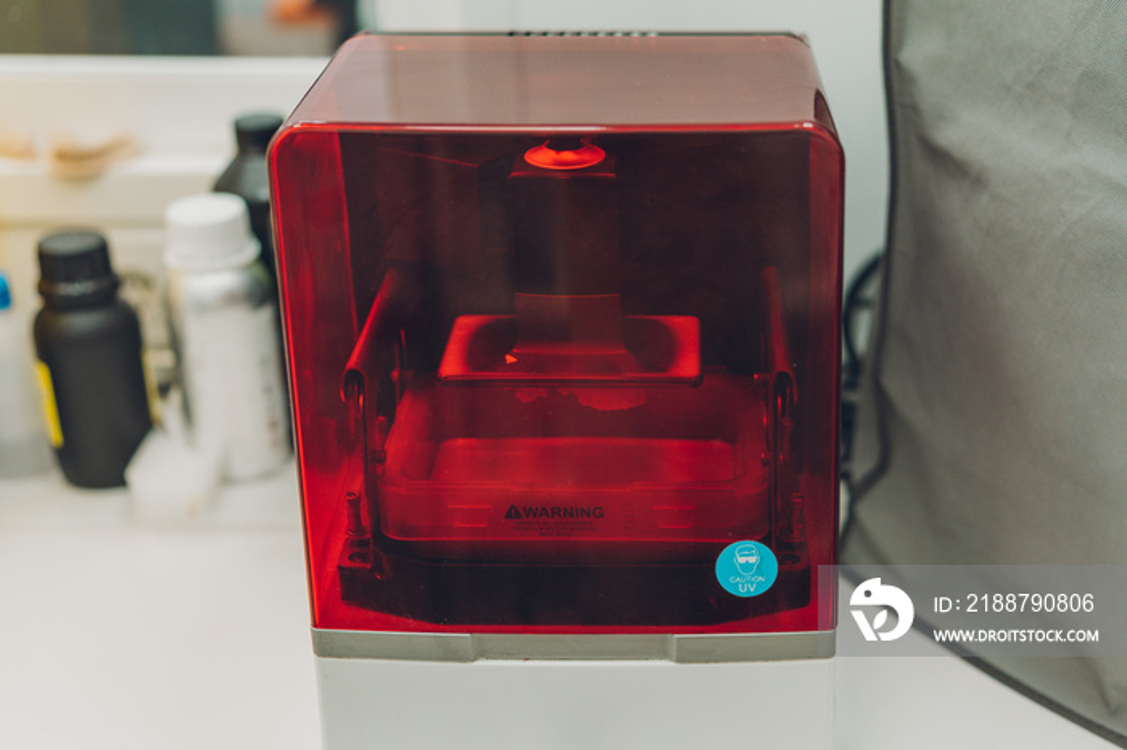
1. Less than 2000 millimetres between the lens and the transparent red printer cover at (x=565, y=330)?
Yes
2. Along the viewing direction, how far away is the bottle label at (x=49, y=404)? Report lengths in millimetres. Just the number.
1429
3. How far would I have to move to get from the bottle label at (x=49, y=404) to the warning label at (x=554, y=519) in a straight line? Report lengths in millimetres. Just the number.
498
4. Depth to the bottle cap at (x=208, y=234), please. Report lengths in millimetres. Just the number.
1379
